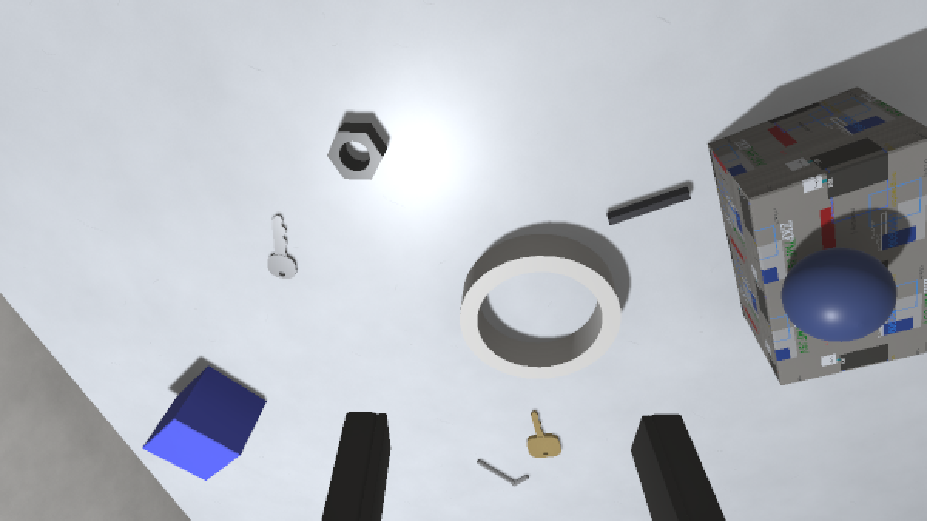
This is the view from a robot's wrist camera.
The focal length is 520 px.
**Question:** Estimate the distance from the camera to the key at pixel 279,253.
**Answer:** approx. 32.8 cm

**Question:** If we only count the gripper's forward direction, how far is the nut from the fingertips?
**Answer:** approx. 20.9 cm

**Question:** By how much, and which way, is the key at pixel 542,441 off to the side of the gripper?
**Answer:** 5.4 cm right

